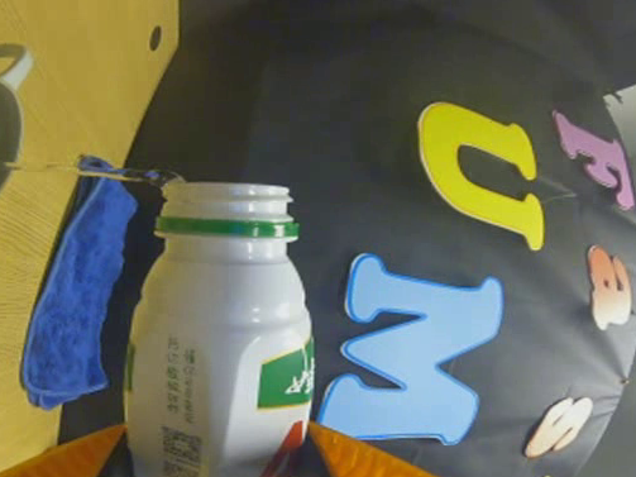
Tell me the distance from the camera to point 168,471. Answer in a sentence. Point 168,471 appears at a camera distance of 9.8 centimeters.
How far apart, point to point, are point 168,471 and point 234,432? Answer in a sentence. The distance separating point 168,471 and point 234,432 is roughly 2.8 centimeters.
What is the direct line distance between point 435,218 and point 319,80? Answer in a sentence. The straight-line distance between point 435,218 and point 319,80 is 31.1 centimeters.
Quick one: depth of point 319,80? Answer in a sentence. The depth of point 319,80 is 66.3 centimeters.
Which sits closer to the camera, point 234,432 or point 379,91, in this frame? Answer in a sentence. Between point 379,91 and point 234,432, the nearer to the camera turns out to be point 234,432.
point 435,218 further than 100 centimeters from cam
Write 1 for yes and 0 for no. 0
please estimate depth for point 436,199
Answer in a sentence. In camera coordinates, point 436,199 has a depth of 62.3 centimeters.
From this vantage point, how far off is point 459,220? Answer in a sentence. The camera is separated from point 459,220 by 62.2 centimeters.
